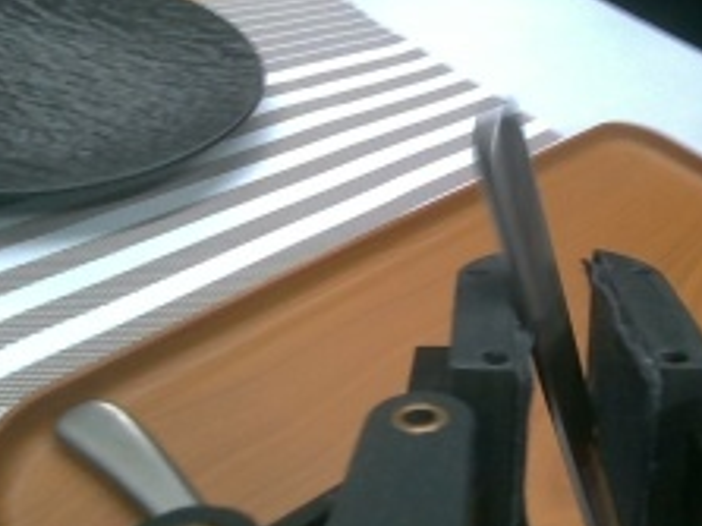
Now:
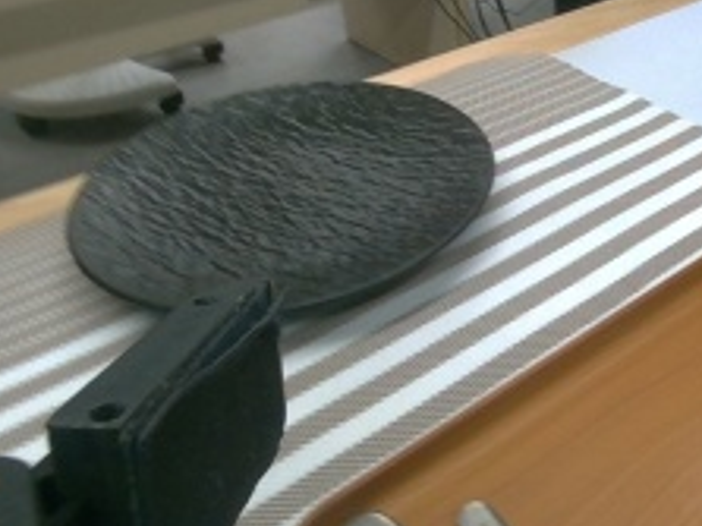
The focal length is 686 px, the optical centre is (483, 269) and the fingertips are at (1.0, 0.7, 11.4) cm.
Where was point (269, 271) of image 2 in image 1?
out of view
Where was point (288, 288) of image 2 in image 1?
[10, 174]
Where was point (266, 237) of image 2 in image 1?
out of view
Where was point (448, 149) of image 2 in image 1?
[216, 61]
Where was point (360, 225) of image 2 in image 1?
[107, 123]
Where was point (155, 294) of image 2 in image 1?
out of view
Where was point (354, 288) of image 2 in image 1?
[92, 180]
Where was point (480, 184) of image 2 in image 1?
[247, 97]
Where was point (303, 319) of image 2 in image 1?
[30, 213]
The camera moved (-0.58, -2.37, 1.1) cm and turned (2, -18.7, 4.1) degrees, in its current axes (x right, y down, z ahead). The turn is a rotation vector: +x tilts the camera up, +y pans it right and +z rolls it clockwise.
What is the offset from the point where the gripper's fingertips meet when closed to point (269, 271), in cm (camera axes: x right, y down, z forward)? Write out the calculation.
Match in image 1: out of view, so can't triangulate
Estimated depth: about 30.1 cm
Right of the camera = (x - centre x) * depth / focal length = (269 - 483) * 30.1 / 686 = -9.4 cm
Down from the camera = (y - centre y) * depth / focal length = (271 - 269) * 30.1 / 686 = 0.1 cm
From the fingertips = (right, down, depth) - fingertips = (-9.4, 0.1, 30.1) - (1.0, 0.7, 11.4) = (-10.4, -0.6, 18.7) cm
Would closing now pinch that exact spot? no
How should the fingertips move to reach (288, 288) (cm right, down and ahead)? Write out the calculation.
Match in image 1: (10, 174)
Lens distortion: small
Without the rotation = (10, 174) rotated by (-2, 18.7, -4.1) degrees = (285, 232)
Disparity in y = 232 - 288 = -56 px
Pixels from centre = 232 - 269 = -37 px
Depth = (focal length * move down - pixels from centre * move ahead) / disparity = (686 * (-2.37) - (-37) * 1.1) / (-56) = (-1625.82 - (-40.7)) / (-56) = -1585.12 / (-56) = 28.3 cm
Right of the camera = (x - centre x) * depth / focal length = (288 - 483) * 28.3 / 686 = -8.0 cm
Down from the camera = (y - centre y) * depth / focal length = (288 - 269) * 28.3 / 686 = 0.8 cm
From the fingertips = (right, down, depth) - fingertips = (-8.0, 0.8, 28.3) - (1.0, 0.7, 11.4) = (-9.0, 0.1, 16.9) cm
Would closing now pinch that exact spot? no
